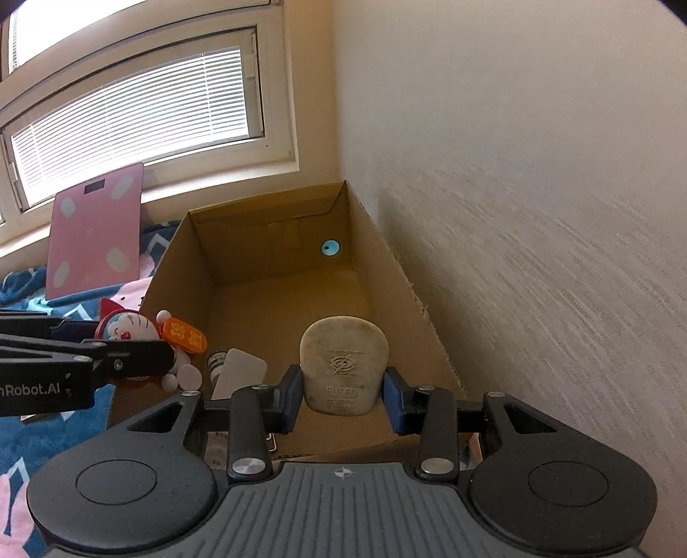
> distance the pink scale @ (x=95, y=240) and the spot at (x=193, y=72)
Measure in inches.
The distance of the pink scale @ (x=95, y=240) from the spot at (x=193, y=72) is about 15 inches.
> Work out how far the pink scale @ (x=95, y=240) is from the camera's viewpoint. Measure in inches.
The pink scale @ (x=95, y=240) has a depth from the camera of 19 inches.
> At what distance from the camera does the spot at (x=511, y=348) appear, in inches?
The depth of the spot at (x=511, y=348) is 8 inches.
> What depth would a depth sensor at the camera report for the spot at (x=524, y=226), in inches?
The spot at (x=524, y=226) appears at a camera distance of 7 inches.
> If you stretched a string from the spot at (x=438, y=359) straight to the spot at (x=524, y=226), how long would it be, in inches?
The segment joining the spot at (x=438, y=359) and the spot at (x=524, y=226) has a length of 4 inches.
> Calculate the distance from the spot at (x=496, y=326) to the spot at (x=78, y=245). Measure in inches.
The distance separating the spot at (x=496, y=326) and the spot at (x=78, y=245) is roughly 28 inches.
